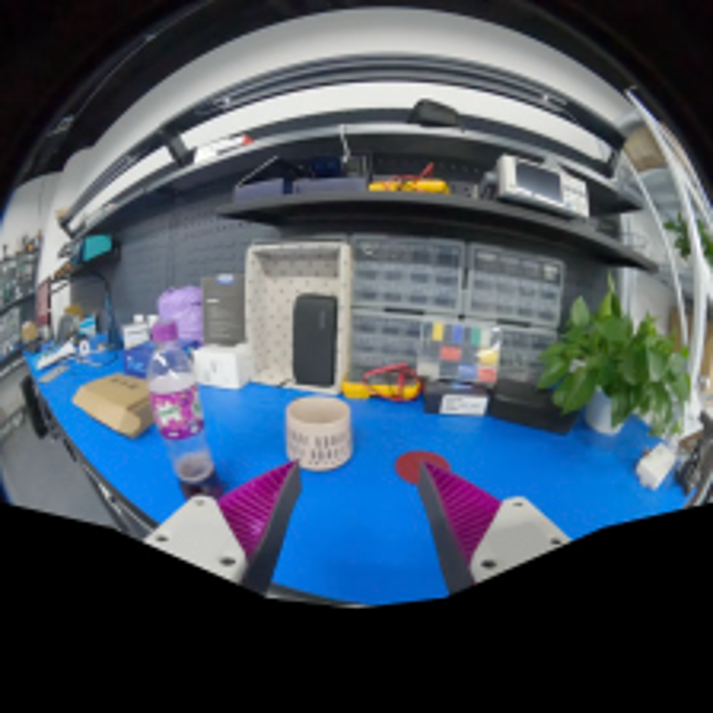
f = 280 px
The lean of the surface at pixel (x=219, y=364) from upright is 2°.
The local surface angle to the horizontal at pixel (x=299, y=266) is 90°.
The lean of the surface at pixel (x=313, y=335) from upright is 1°.
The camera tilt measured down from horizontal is 17°.
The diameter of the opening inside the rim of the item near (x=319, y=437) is 3.4 inches.
